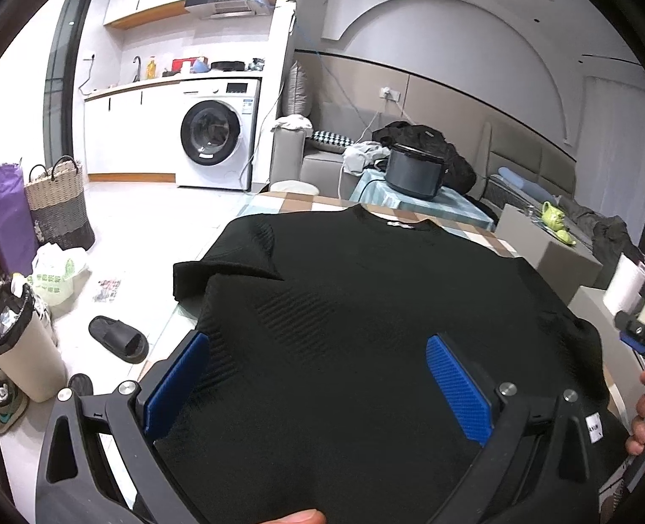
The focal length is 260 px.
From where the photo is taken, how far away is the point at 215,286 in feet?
0.940

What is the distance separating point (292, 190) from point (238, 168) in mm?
913

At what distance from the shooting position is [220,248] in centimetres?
40.2

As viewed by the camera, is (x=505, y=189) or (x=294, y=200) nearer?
(x=294, y=200)

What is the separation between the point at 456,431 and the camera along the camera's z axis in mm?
193

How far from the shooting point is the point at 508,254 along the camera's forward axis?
65.0 cm

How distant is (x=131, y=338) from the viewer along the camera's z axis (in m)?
0.747

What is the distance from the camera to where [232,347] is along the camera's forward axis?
0.243 metres

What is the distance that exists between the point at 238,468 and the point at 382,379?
16.8 centimetres

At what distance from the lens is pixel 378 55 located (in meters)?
2.196

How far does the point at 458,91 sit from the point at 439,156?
58.35 inches

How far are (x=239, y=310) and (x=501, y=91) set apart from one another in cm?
377.6

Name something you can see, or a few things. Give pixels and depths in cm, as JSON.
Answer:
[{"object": "black ribbed short-sleeved shirt", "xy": [366, 297], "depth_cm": 35.8}, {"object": "slipper", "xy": [118, 338], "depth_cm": 72.8}]

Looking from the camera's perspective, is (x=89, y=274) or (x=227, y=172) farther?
(x=227, y=172)

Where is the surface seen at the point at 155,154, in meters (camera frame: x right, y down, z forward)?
(-1.777, -1.149, 2.210)

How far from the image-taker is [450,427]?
198mm

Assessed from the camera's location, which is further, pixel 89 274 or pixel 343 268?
pixel 89 274

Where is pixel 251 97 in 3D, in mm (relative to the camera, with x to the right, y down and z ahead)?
(-588, -1380, 1828)
